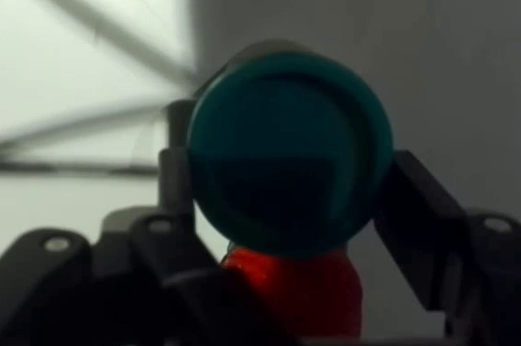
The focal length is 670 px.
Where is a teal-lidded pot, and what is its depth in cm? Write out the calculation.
Position in the image: (290, 123)
Opposite edges: (254, 250), (319, 54)
Apparent span = √((319 - 254)² + (250 - 54)²) = 206 px
True span ≈ 5.0 cm
Depth = focal length × true span / apparent span = 670 × 5.0 / 206 = 16.3 cm
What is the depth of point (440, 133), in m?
0.215
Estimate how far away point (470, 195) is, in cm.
22.0
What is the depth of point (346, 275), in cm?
19.7
